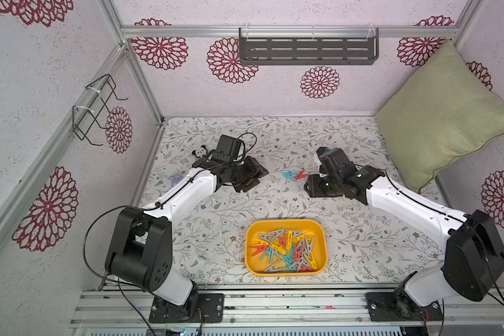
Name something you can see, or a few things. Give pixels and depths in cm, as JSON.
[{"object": "grey clothespin in tray", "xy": [273, 269], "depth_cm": 81.2}, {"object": "green square pillow", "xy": [442, 116], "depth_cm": 87.0}, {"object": "red clothespin left pair", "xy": [260, 249], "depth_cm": 84.7}]
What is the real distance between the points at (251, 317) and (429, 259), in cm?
57.4
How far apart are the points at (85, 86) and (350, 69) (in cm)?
94.1
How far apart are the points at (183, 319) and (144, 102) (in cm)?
85.7
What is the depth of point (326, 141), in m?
1.155
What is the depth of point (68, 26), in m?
0.732
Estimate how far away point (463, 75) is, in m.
0.892
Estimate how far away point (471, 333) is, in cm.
72.2
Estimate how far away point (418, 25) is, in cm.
96.3
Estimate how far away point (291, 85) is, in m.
1.160
